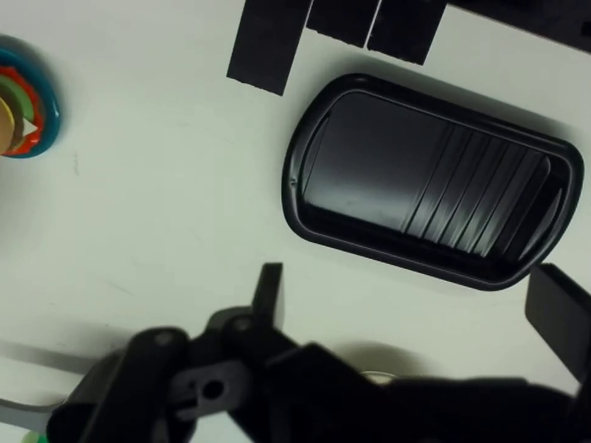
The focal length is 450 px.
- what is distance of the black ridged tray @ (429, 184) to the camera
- Depth: 412 millimeters.
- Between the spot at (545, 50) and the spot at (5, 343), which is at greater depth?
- The spot at (5, 343) is the more distant one.
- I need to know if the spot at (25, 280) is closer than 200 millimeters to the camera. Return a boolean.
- False
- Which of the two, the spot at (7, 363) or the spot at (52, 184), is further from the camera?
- the spot at (7, 363)
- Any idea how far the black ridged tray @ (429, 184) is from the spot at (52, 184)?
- Best guess: 357 millimeters.
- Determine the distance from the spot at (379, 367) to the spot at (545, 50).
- The distance is about 358 millimeters.
